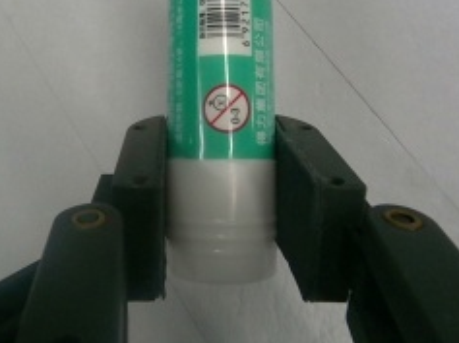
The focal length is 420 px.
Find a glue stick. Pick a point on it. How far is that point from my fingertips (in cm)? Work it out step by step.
Where the fingertips would meet: pixel (214, 160), depth: about 11.2 cm
Glue stick: pixel (219, 74), depth: about 7.6 cm
Forward = object depth - fingertip depth = 7.6 - 11.2 = -3.6 cm
Right of the fingertips: about -0.2 cm
Down from the fingertips: about -1.8 cm
Distance = sqrt(forward^2 + right^2 + down^2) = sqrt((-3.6)^2 + (-0.2)^2 + (-1.8)^2) = 4.0 cm
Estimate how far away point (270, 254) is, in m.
0.079
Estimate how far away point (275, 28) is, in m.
0.156
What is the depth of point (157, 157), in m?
0.077
